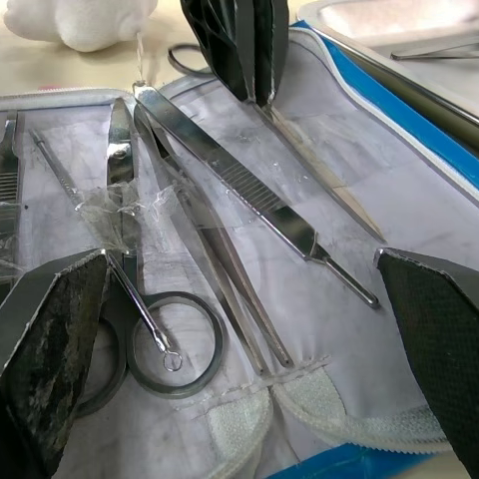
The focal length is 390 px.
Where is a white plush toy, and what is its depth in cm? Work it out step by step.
Location: (88, 25)
Edge pixels: (7, 25), (143, 25)
Size in the image = 143 - 7 = 136 px
Real size ≈ 7.4 cm
Depth = focal length × real size / size in the image = 390 × 7.4 / 136 = 21.2 cm
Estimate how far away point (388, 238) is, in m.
0.111
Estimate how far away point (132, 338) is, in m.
0.091
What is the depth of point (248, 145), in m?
0.141
